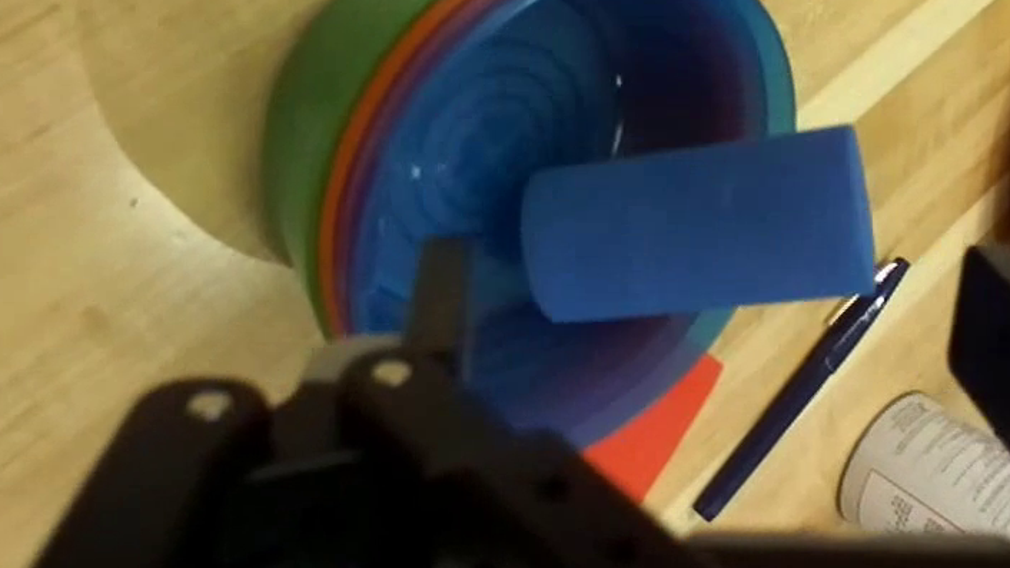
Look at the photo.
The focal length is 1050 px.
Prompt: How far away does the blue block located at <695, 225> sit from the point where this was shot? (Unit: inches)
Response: 8.9 in

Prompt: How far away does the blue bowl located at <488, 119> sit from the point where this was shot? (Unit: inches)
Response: 9.8 in

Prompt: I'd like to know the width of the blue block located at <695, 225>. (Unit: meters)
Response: 0.035 m

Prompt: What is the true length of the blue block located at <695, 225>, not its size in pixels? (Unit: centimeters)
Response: 7.9 cm

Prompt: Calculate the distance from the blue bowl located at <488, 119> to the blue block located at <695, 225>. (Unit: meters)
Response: 0.057 m

